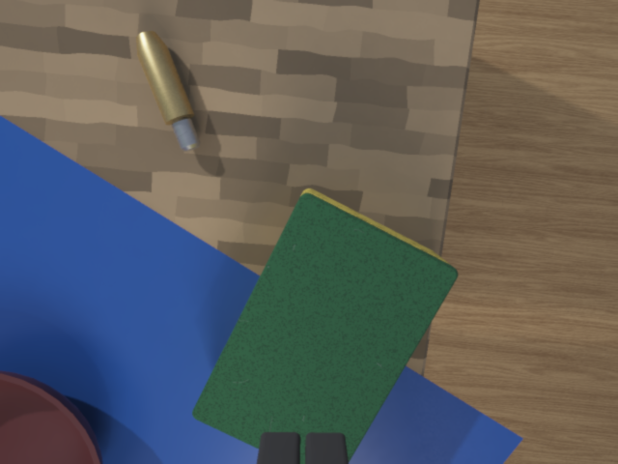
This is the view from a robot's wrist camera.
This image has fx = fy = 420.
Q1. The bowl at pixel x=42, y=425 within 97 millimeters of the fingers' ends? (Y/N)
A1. N

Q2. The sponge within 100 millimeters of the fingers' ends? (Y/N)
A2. Y

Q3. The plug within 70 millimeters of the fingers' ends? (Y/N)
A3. N

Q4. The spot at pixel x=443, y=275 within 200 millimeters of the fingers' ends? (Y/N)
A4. Y

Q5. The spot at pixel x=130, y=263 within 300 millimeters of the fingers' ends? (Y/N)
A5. Y

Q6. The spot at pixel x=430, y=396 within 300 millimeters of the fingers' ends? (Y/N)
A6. Y

